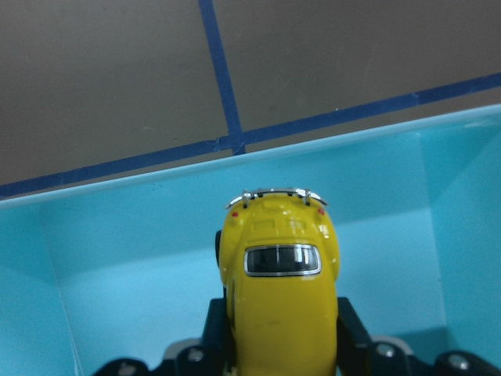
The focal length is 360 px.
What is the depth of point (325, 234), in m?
0.140
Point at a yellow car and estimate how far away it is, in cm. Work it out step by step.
Location: (277, 250)
Edge pixels: (222, 282), (333, 282)
Span in pixels = 333 - 222 = 111 px
Actual span ≈ 4.3 cm
Distance from the camera = focal length × actual span / span in pixels = 360 × 4.3 / 111 = 13.9 cm
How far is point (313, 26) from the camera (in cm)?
26.4
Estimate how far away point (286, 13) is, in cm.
26.4
